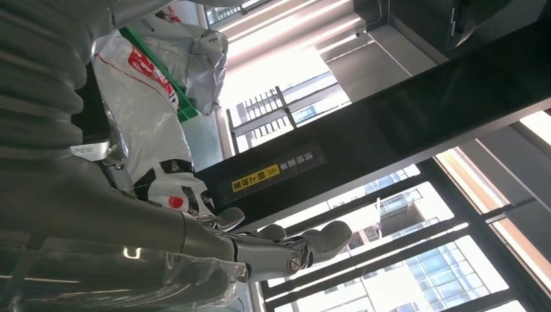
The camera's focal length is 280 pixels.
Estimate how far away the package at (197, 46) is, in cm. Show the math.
Actual size ≈ 12.6 cm
Endpoints: (168, 70), (217, 31)
Size in pixels = √((217 - 168)² + (70 - 31)²) = 63 px
Depth = focal length × actual size / size in pixels = 280 × 12.6 / 63 = 56.0 cm
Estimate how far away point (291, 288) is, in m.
3.028
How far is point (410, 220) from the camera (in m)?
2.905
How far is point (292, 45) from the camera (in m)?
3.980
